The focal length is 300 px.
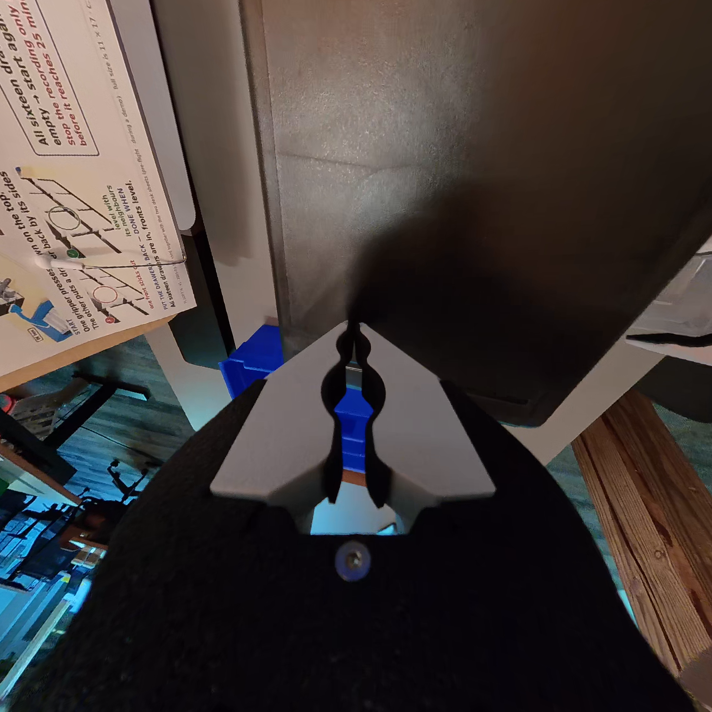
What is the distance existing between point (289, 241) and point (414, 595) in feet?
0.41

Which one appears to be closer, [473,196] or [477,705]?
[477,705]

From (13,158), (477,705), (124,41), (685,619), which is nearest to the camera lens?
(477,705)

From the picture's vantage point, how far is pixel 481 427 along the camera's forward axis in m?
0.08

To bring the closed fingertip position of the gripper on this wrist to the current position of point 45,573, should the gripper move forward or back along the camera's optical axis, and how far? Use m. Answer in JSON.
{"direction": "forward", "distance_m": 2.631}

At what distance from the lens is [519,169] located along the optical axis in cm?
9.6

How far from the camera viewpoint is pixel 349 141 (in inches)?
3.96

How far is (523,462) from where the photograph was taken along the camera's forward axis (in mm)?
71

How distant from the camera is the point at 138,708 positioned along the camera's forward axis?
0.04 m

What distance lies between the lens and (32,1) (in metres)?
0.16

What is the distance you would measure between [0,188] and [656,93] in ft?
1.07

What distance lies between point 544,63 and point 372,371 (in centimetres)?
9.7

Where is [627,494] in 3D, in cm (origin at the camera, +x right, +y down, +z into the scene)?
(66.7, 34.0, 73.4)

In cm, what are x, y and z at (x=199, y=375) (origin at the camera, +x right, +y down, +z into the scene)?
(-30.8, 3.9, 58.7)

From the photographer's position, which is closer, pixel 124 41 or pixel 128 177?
pixel 128 177

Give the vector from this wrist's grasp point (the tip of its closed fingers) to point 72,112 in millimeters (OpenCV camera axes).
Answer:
(-181, -141, 38)

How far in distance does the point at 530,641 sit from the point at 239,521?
0.05m

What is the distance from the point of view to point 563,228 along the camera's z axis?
10.4 cm

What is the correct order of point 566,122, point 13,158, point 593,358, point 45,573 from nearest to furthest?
1. point 566,122
2. point 593,358
3. point 13,158
4. point 45,573

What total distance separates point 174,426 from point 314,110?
9.105ft

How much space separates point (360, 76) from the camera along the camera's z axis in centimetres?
8.9

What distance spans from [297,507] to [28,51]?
286mm

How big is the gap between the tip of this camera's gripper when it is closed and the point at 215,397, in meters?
0.57

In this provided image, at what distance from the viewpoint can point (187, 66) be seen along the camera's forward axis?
0.882 feet

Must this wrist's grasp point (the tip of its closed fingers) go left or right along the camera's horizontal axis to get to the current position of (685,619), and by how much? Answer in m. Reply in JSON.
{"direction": "right", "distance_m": 0.617}

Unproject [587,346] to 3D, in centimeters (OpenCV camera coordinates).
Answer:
(10.2, -0.4, 13.2)

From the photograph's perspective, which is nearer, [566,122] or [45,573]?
[566,122]
